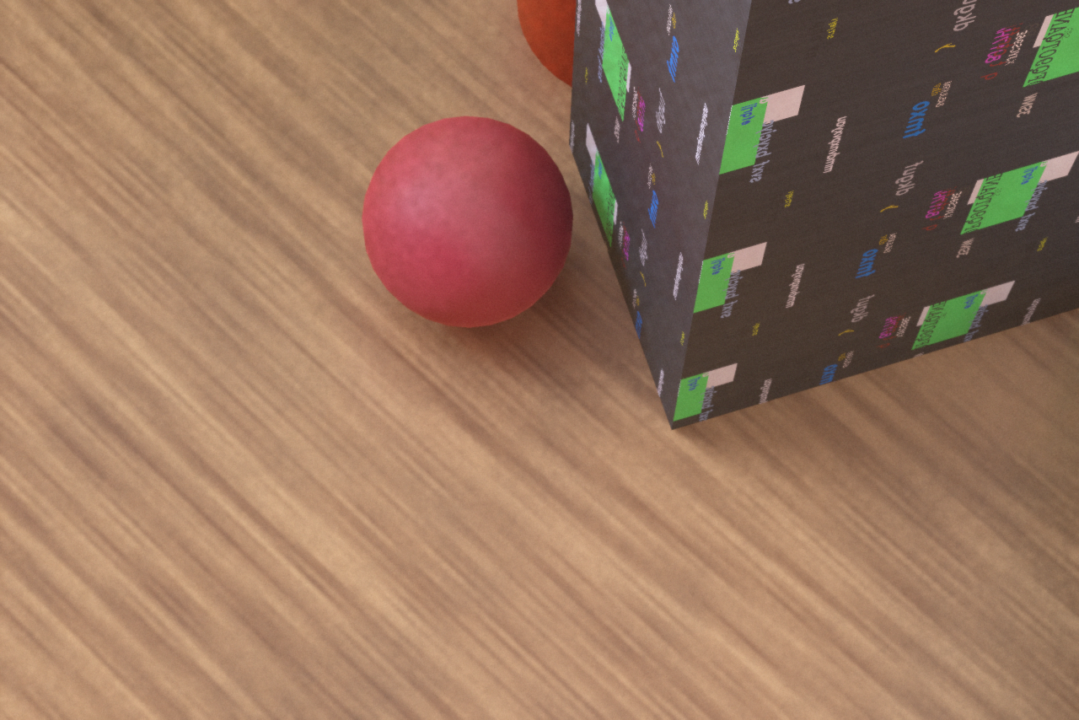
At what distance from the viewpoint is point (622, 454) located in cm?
46.4

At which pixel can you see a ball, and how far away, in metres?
(467, 221), 0.440 metres

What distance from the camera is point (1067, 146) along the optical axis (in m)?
0.394

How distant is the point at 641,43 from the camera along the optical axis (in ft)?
1.273

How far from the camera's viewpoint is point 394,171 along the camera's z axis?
0.447 meters

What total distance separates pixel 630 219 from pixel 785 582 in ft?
0.244

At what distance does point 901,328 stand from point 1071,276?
0.034 m

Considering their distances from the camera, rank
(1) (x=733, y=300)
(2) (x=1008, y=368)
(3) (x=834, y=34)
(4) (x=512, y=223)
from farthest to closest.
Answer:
(2) (x=1008, y=368) → (4) (x=512, y=223) → (1) (x=733, y=300) → (3) (x=834, y=34)

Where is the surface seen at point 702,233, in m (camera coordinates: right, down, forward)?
(0.026, -0.020, 0.384)

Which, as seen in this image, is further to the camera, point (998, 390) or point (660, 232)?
point (998, 390)

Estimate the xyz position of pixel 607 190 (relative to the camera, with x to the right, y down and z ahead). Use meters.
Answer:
(0.013, -0.032, 0.458)

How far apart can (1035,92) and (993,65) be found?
0.017 metres

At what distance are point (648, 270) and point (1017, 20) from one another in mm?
113

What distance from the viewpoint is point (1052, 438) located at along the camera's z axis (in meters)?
0.467

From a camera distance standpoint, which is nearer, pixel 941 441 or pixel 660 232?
pixel 660 232

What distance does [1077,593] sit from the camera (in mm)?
456

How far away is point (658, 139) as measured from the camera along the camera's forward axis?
39.6 cm

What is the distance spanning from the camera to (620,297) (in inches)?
18.75
